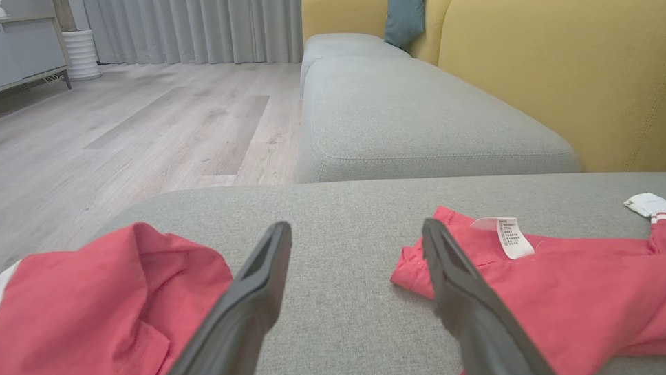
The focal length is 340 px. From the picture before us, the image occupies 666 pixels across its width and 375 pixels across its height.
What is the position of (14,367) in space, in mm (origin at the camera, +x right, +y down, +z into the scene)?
(-169, 95, 174)

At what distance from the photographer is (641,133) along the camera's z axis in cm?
56.9

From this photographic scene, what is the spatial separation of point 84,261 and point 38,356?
5.4 centimetres

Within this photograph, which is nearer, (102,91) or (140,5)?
(102,91)

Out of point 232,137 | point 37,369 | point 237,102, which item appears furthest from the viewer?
point 237,102

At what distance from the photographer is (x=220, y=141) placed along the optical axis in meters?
1.590

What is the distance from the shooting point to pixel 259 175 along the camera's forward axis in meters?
1.273

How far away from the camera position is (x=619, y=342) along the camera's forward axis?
178 millimetres

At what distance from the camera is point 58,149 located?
151.6 centimetres

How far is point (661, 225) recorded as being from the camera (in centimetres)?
29.4

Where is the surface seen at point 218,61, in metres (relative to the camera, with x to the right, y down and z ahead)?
(-1.169, -1.291, 3.558)

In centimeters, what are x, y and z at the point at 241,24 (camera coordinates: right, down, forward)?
(-90.4, -161.4, 342.8)

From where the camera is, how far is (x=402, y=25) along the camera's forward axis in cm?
177.2

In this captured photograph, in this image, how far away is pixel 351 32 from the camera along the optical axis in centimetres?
263.2

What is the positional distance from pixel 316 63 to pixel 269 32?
2.334 metres

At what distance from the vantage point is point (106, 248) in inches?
8.06

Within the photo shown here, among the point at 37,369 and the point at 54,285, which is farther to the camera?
the point at 54,285

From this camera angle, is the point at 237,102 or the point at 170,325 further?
the point at 237,102

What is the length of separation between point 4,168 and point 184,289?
65.16 inches

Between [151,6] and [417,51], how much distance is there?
2854 mm

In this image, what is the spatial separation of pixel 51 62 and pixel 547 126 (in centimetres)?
296.7

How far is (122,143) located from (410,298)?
5.543 ft

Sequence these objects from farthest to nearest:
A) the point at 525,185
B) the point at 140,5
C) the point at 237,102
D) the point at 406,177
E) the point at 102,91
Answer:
the point at 140,5
the point at 102,91
the point at 237,102
the point at 406,177
the point at 525,185
